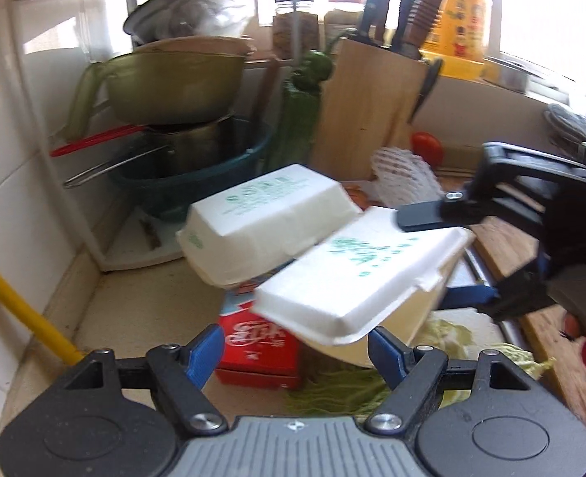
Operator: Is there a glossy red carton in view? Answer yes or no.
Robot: Yes
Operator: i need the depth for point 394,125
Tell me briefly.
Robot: It's roughly 0.363 m from the lens.
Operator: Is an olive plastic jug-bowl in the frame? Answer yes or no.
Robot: Yes
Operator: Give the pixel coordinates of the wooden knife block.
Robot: 367,113
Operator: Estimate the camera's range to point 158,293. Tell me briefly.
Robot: Maybe 0.296 m.
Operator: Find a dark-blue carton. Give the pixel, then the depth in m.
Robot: I don't see a dark-blue carton.
